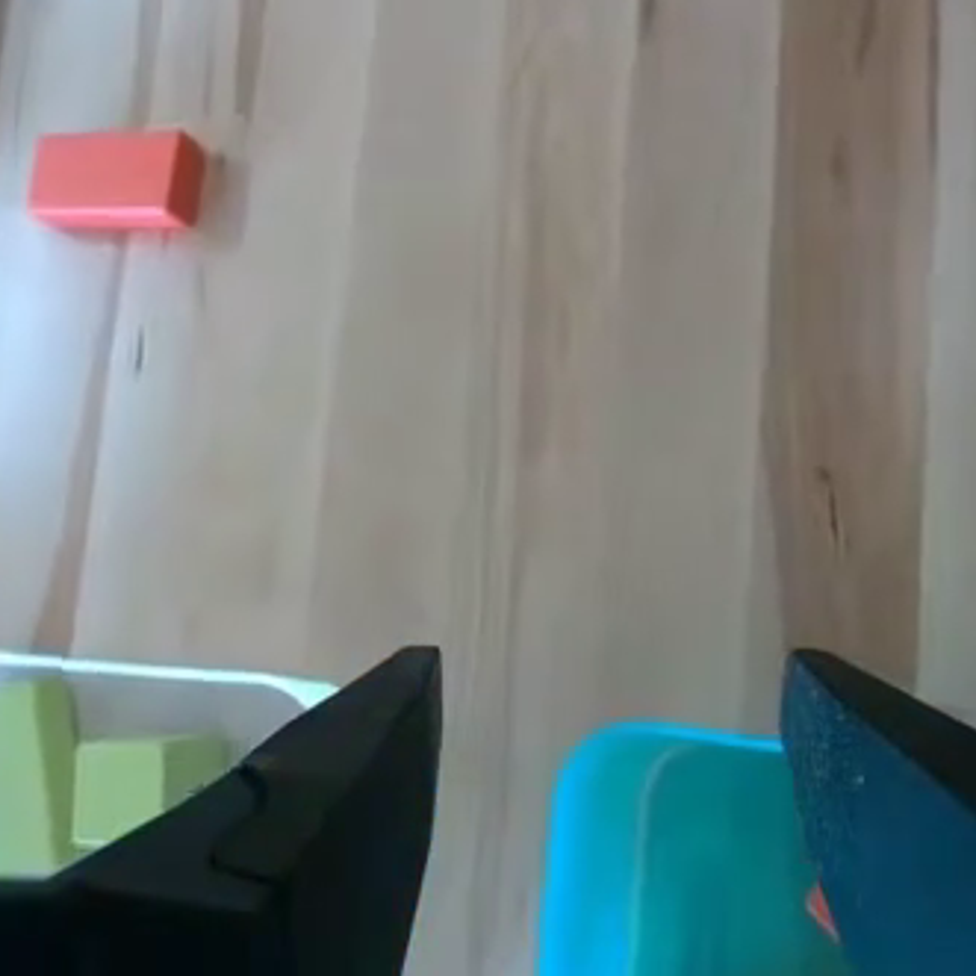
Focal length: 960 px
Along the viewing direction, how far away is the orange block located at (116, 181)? The depth is 32.6 centimeters.
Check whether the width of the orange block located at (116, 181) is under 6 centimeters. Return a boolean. true
